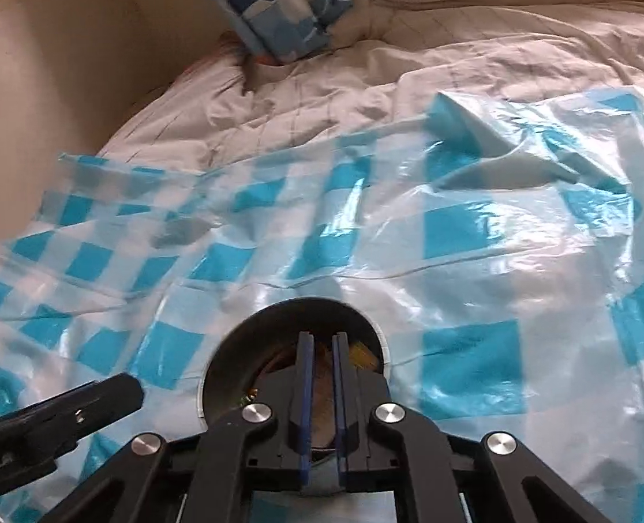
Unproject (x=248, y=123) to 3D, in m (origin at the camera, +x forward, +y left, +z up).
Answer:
(0.590, 0.131, 0.246)

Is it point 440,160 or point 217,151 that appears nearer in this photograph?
point 440,160

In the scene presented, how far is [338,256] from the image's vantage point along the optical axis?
0.900 feet

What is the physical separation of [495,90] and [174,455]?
0.445 metres

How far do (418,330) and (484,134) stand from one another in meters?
0.207

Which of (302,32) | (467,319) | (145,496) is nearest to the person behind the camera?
(145,496)

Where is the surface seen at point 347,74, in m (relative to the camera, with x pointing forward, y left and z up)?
(0.600, -0.048, 0.350)

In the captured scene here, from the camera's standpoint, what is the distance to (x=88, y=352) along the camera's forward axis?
297 mm

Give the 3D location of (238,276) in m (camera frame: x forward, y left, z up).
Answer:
(0.313, 0.075, -0.014)

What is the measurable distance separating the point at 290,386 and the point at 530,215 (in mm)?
213

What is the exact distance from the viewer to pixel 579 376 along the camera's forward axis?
133mm

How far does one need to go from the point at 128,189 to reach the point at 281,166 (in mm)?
255

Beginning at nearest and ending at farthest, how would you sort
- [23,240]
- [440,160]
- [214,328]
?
[214,328], [440,160], [23,240]

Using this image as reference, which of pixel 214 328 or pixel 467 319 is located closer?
pixel 467 319

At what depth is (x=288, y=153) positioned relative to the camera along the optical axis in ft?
1.466

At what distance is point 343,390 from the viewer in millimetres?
92

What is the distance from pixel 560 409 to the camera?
128 millimetres

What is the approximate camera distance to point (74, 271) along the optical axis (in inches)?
15.06

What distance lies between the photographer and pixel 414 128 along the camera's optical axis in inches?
14.37

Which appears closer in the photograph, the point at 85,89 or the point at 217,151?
the point at 217,151

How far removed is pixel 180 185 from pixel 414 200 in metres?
0.363

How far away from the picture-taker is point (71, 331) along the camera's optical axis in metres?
0.327

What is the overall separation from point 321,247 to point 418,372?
0.140 meters
